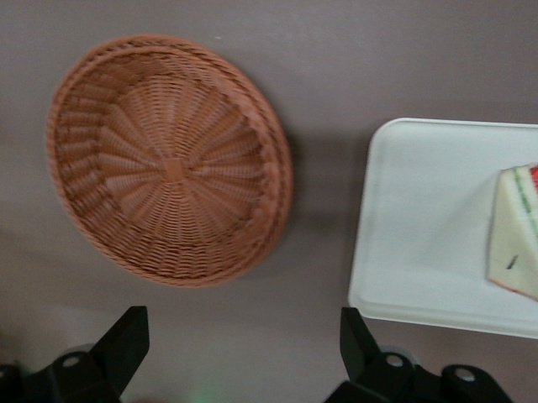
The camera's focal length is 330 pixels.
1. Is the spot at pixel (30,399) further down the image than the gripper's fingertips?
yes
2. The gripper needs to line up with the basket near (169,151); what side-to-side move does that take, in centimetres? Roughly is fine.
11 cm to the left
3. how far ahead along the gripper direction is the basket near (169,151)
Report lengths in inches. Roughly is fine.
10 in
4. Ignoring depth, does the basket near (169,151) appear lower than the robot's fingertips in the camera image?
no
